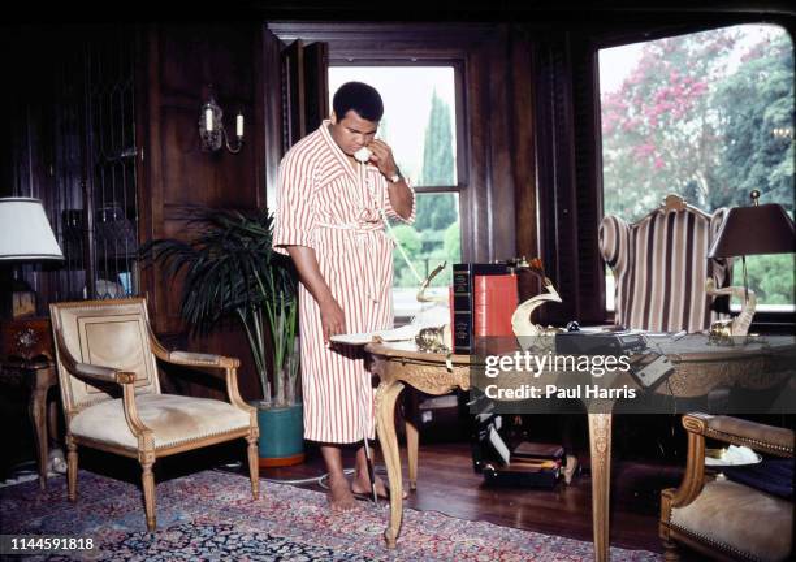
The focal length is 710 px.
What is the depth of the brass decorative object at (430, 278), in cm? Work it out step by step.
Endpoints: (443, 262), (435, 302)
True size ≈ 14.1 cm
Apparent size = √((443 − 435)² + (302 − 262)²) = 41 px
Distance from the camera = focal length × true size / apparent size = 710 × 14.1 / 41 = 244.2 cm
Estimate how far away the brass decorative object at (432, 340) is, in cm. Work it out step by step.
Endpoints: (414, 339), (451, 339)
True size ≈ 12.0 cm
Apparent size = 451 − 414 = 37 px
Distance from the camera = focal length × true size / apparent size = 710 × 12.0 / 37 = 230.3 cm
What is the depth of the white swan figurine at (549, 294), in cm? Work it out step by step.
Endpoints: (537, 259), (535, 346)
True size ≈ 26.6 cm
Apparent size = √((537 − 535)² + (346 − 259)²) = 87 px
Distance from the camera = focal length × true size / apparent size = 710 × 26.6 / 87 = 217.1 cm
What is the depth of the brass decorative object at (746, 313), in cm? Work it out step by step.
Endpoints: (735, 286), (735, 343)
True size ≈ 18.4 cm
Apparent size = 343 − 286 = 57 px
Distance from the camera = focal length × true size / apparent size = 710 × 18.4 / 57 = 229.2 cm
